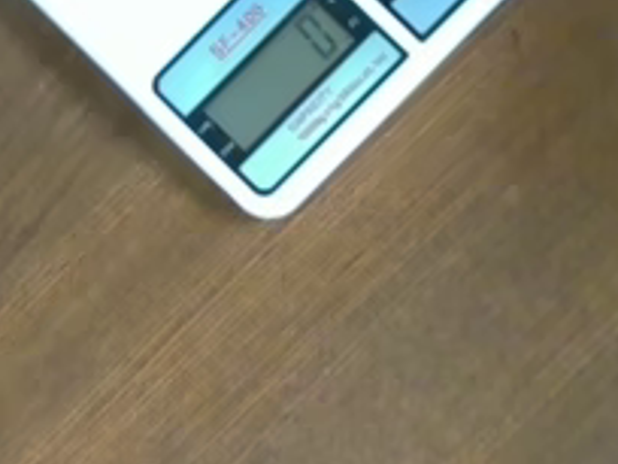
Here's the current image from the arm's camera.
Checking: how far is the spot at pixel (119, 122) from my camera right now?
approximately 35.9 cm

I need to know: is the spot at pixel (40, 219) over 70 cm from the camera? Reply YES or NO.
NO

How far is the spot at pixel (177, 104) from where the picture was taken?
approximately 33.6 cm

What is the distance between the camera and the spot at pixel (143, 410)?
approximately 33.6 cm

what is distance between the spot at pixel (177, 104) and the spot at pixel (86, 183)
approximately 4.8 cm

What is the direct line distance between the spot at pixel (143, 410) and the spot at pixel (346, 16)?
approximately 15.0 cm

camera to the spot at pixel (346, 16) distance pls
approximately 33.9 cm

